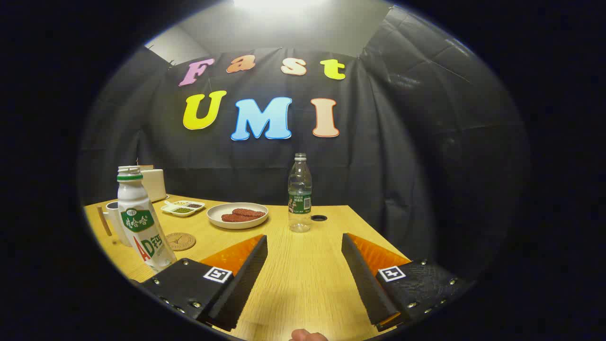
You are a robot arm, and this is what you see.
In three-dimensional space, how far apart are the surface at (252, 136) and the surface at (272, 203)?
Close to 41.1 centimeters.
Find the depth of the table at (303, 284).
Looks like 17.7 centimeters.
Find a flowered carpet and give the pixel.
I don't see the flowered carpet anywhere in the frame.
